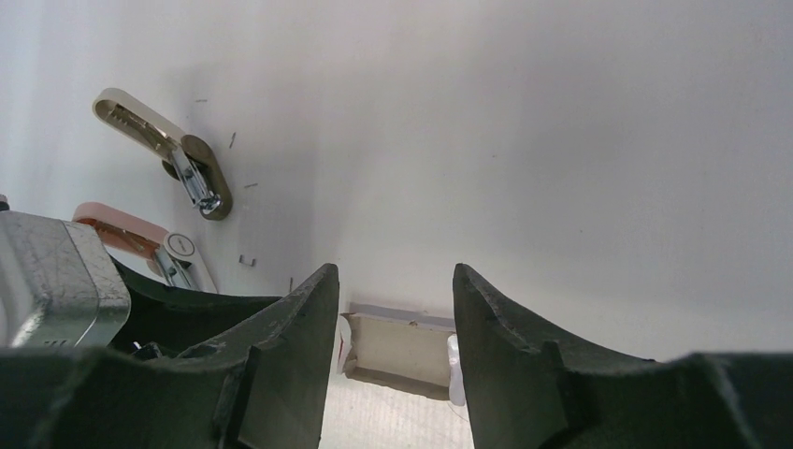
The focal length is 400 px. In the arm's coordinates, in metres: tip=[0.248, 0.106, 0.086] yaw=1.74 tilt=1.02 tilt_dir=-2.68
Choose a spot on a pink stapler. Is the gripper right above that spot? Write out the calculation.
Pink stapler: pixel (127, 233)
Where the gripper would land: (459, 264)
Error right in the image ≈ -0.225 m
Error up in the image ≈ 0.020 m
Image right, in the arm's axes = (cos(yaw), sin(yaw)) = (cos(1.74), sin(1.74)) = (-0.168, 0.986)
Image up, in the arm's axes = (-sin(yaw), cos(yaw)) = (-0.986, -0.168)
Move = error right · image right + error up · image up = -0.225 · (-0.168, 0.986) + 0.020 · (-0.986, -0.168) = (0.018, -0.225) m
Goal = tip + move = (0.248, 0.106) + (0.018, -0.225) = (0.266, -0.119) m
Length of the move = √(0.018² + (-0.225)²) = 0.226 m
Lined up (within 0.02 m)? 0.226 ≥ 0.02, so no
